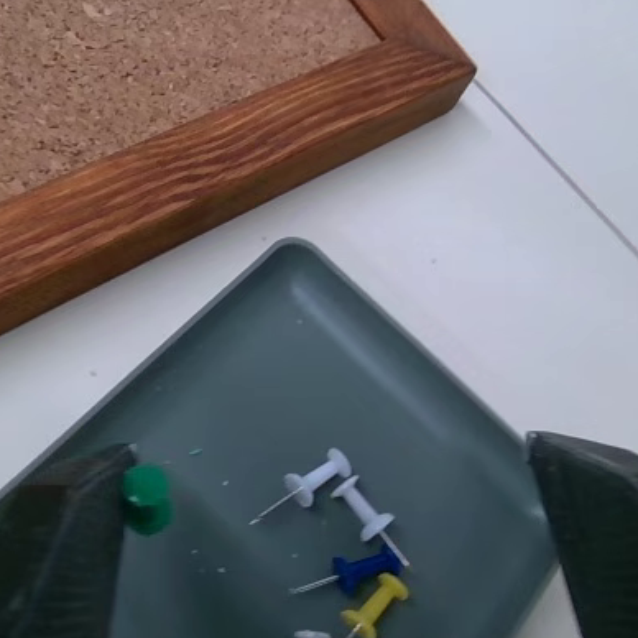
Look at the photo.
Quick one: depth of the grey tray? Roughly is fine.
150 millimeters
Roughly how long would you say the green pushpin seen at (143, 484) is? Roughly is fine.
11 millimeters
